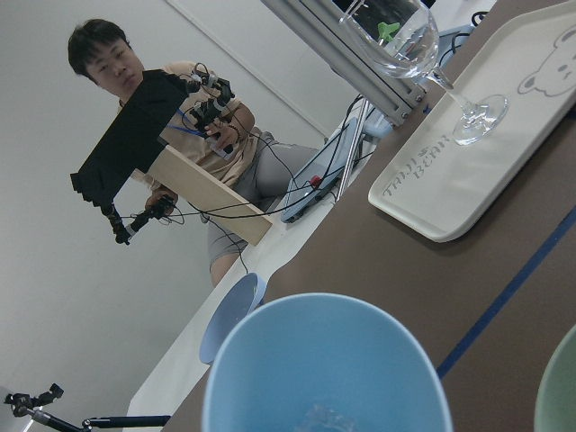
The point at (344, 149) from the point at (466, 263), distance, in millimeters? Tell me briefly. Measured point to point, the point at (344, 149) and the point at (466, 263) are 746 millimeters apart.
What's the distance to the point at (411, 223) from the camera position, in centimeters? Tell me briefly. Measured from the camera, the point at (411, 223) is 44.9 centimeters away.
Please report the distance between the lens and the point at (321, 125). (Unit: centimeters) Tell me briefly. The point at (321, 125) is at a depth of 257.0 centimeters.
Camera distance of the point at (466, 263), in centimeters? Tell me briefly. The camera is separated from the point at (466, 263) by 36.7 centimeters.
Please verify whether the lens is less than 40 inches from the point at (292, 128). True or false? False.
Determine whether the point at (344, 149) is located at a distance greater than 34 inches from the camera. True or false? True.
